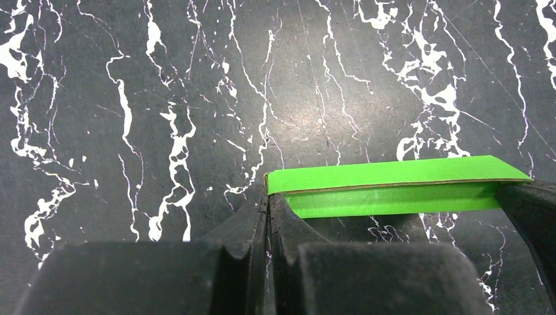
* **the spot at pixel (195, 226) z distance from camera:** 234 millimetres.
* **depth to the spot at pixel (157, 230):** 235 millimetres.
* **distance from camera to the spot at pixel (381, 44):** 231 millimetres.
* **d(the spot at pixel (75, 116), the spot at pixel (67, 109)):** 9 millimetres.
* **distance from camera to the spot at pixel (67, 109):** 240 millimetres.
